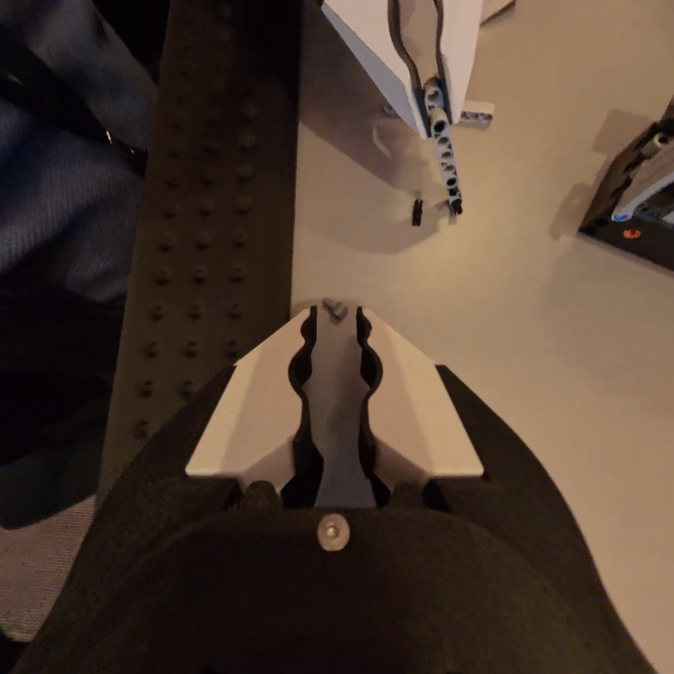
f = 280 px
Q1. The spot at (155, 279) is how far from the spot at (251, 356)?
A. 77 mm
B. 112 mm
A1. B

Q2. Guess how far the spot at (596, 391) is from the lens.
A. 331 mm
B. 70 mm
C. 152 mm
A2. C

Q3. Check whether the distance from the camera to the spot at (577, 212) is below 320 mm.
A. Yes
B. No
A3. A

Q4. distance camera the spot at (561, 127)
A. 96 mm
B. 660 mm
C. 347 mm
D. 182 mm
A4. D

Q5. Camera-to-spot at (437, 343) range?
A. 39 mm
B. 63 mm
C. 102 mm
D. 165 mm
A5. D

